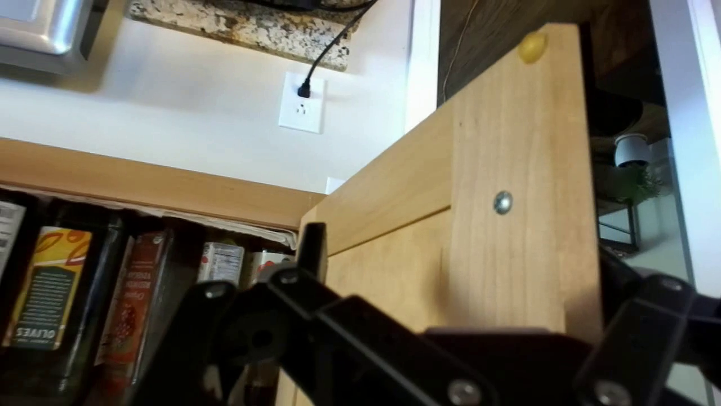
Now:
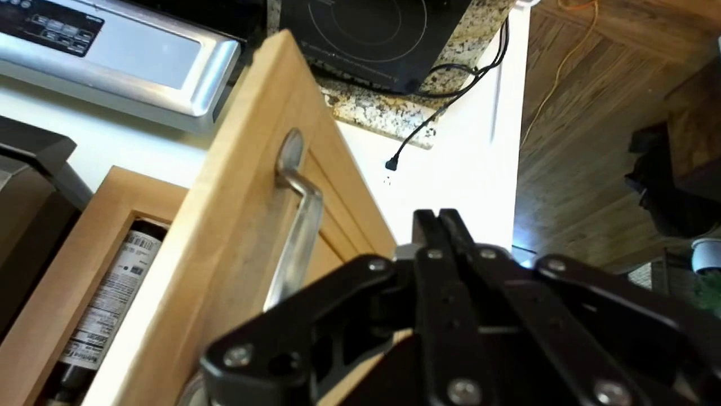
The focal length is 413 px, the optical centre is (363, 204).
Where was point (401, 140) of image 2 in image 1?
[311, 62]
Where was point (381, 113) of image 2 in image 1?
[286, 33]
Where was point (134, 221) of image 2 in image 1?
out of view
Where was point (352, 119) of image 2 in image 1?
[255, 43]
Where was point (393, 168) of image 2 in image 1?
[306, 95]
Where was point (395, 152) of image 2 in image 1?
[305, 77]
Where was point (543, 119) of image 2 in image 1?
[473, 27]
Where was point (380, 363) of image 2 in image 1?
on the gripper
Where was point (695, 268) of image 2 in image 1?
[617, 163]
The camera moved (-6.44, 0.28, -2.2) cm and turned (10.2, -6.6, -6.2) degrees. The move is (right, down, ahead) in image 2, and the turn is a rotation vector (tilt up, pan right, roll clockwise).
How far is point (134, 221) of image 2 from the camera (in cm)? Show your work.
Match in image 1: out of view, so can't triangulate
Depth by eye ≈ 45.6 cm
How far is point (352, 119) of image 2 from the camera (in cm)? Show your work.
Match in image 1: (255, 43)
Lens distortion: small
Corrected for the turn = (255, 43) rotated by (-10.2, 6.6, 6.2) degrees = (322, 118)
Disparity in x = 322 - 352 = -30 px
Pixels from centre = 322 - 363 = -41 px
Depth = (focal length × move right - pixels from centre × move ahead) / disparity = (413 × (-6.44) - (-41) × (-2.2)) / (-30) = (-2659.72 - 90.2) / (-30) = -2749.92 / (-30) = 91.7 cm
